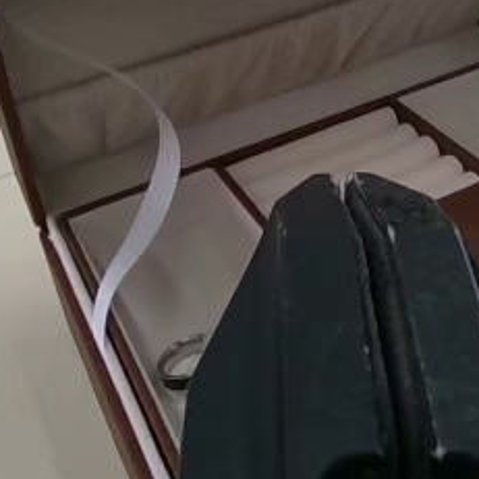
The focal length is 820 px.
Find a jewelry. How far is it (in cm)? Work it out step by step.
Position in the image: (173, 372)
Edge pixels: (166, 387), (191, 337)
Size in the image = √((191 - 166)² + (387 - 337)²) = 56 px
True size ≈ 1.7 cm
Depth = focal length × true size / size in the image = 820 × 1.7 / 56 = 24.9 cm
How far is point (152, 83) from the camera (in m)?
0.31
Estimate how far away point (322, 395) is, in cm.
6.1
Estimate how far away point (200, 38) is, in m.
0.29
